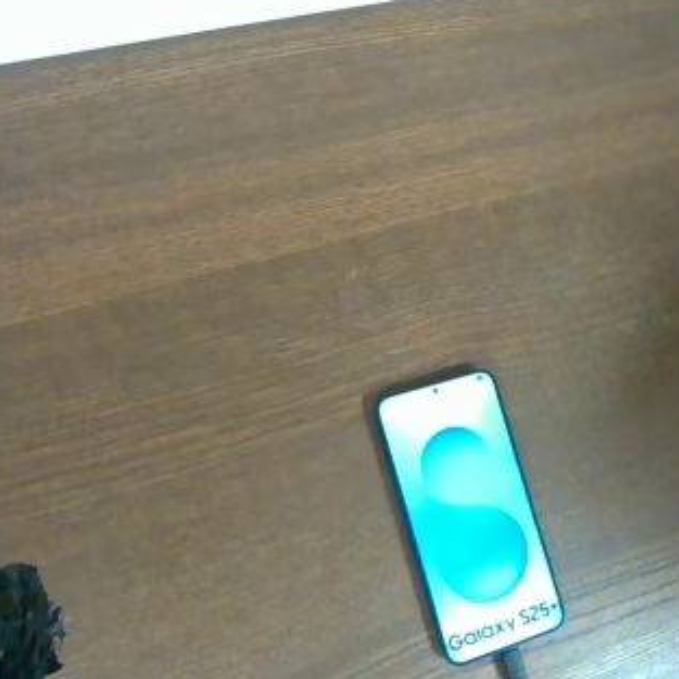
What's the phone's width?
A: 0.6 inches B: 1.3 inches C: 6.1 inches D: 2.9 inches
D
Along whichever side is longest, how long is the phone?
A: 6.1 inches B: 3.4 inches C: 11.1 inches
A
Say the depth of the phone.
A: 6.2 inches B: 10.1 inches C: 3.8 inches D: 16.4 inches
D
